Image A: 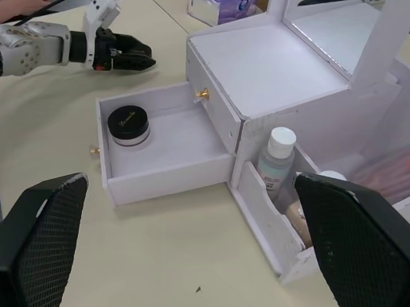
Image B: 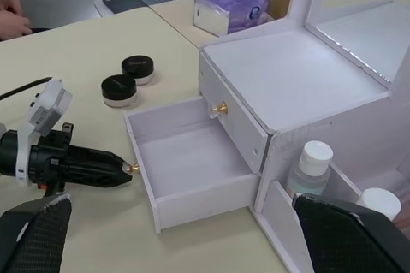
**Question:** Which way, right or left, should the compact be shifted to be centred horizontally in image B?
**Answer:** right

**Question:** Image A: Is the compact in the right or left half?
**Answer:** left

